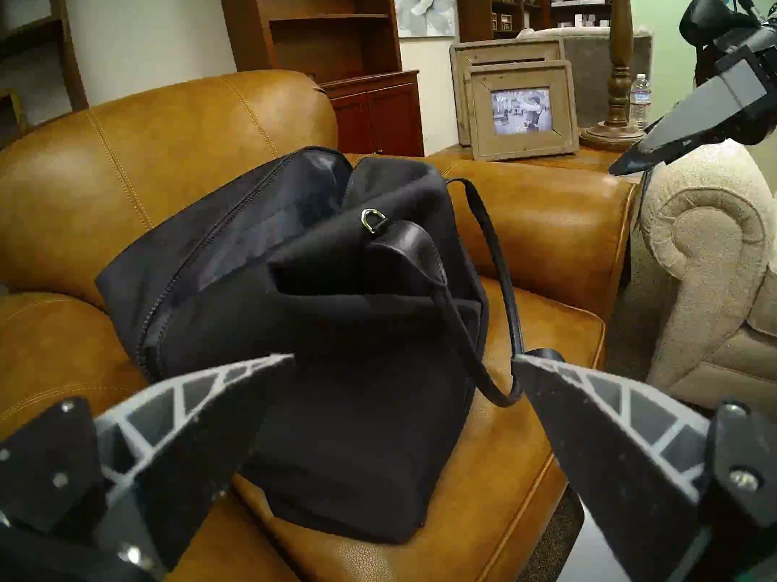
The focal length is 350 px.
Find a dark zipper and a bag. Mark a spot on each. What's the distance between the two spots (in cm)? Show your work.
Dark zipper: pixel (213, 234), depth ≈ 29.1 cm
Bag: pixel (322, 261), depth ≈ 24.1 cm
Gap across the image ≈ 11.0 cm
Depth gap = 29.1 - 24.1 = 5.0 cm
Total distance = √(gap across the image² + depth gap²) = √(11.0² + 5.0²) = 12.1 cm
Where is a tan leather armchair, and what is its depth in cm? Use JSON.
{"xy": [62, 201], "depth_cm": 47.8}
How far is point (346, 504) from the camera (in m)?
0.276
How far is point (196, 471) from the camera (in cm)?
6.7
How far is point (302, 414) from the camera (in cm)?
25.7
